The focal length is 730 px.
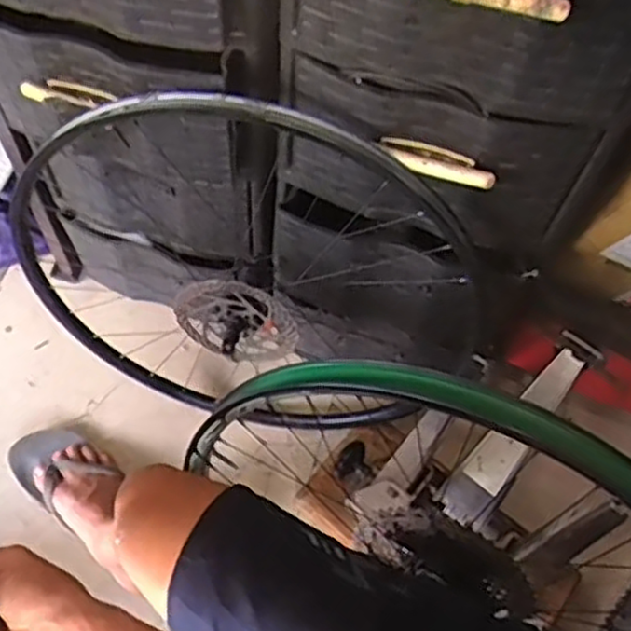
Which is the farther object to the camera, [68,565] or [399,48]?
[68,565]

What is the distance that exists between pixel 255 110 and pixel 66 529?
676 millimetres

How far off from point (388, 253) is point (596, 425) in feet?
1.862

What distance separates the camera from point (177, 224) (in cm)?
99.9

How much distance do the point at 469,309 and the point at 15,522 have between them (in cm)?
70.9

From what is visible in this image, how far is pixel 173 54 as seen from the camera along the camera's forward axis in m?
0.689

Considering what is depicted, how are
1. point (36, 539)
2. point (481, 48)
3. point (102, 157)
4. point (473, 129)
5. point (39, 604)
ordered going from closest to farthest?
point (39, 604) < point (481, 48) < point (473, 129) < point (102, 157) < point (36, 539)

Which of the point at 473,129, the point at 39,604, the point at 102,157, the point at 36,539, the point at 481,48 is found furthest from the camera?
the point at 36,539

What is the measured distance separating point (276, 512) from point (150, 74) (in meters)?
0.426

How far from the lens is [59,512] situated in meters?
1.030

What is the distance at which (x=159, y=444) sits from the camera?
1.148 metres

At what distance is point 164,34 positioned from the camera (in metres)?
0.661

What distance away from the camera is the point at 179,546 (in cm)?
57.8

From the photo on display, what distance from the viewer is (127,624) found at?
465 millimetres

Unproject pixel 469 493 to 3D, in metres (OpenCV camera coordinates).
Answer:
(0.204, 0.235, 0.978)

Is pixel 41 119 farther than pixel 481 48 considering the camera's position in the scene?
Yes

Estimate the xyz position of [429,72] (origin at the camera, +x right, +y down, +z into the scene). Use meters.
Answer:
(0.102, -0.219, 0.646)

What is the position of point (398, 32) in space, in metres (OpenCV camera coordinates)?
(0.072, -0.245, 0.617)

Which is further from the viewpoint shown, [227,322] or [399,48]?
[227,322]

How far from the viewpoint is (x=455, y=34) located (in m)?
0.598

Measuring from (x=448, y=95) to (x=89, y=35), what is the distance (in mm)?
350

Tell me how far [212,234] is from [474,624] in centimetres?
62.4

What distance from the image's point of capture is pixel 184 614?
562 mm
